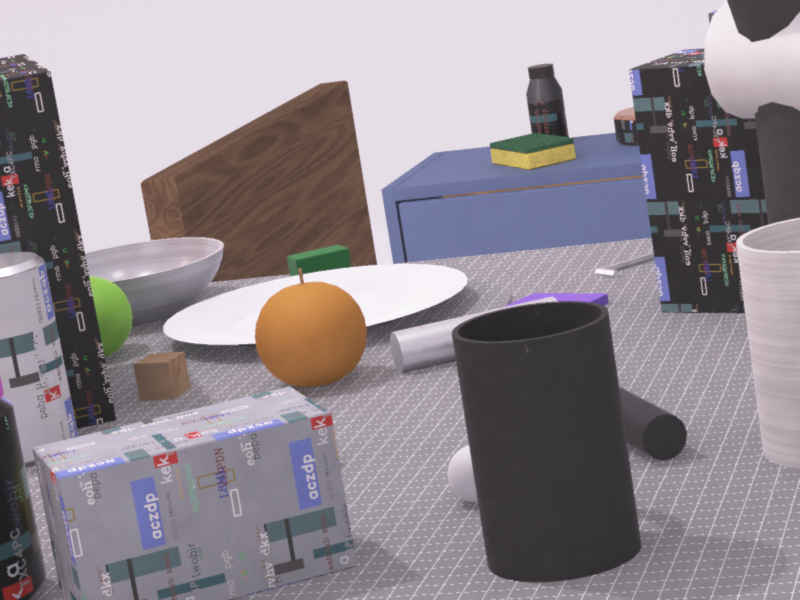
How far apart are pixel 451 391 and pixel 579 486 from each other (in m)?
0.376

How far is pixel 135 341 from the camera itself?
171.1cm

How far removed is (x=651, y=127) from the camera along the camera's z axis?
1.508m

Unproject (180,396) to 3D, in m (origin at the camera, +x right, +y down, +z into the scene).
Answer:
(-0.143, 0.063, 1.523)

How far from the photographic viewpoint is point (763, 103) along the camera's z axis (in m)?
1.358

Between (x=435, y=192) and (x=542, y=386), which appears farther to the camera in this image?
(x=435, y=192)

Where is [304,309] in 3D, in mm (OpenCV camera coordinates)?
(-60, 6, 1460)

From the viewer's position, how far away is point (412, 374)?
1.484 m

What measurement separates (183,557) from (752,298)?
31.2 cm

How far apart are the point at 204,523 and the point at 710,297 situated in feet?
1.709

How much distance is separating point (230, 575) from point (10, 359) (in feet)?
1.102

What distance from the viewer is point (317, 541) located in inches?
44.04

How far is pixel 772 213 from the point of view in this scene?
1376 millimetres

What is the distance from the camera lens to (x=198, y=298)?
1.831 metres

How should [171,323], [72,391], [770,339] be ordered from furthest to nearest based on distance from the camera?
[171,323] > [72,391] > [770,339]

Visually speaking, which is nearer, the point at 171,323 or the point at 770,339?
the point at 770,339

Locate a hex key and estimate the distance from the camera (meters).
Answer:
(623,265), 1.688 meters

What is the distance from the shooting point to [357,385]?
1.478 m
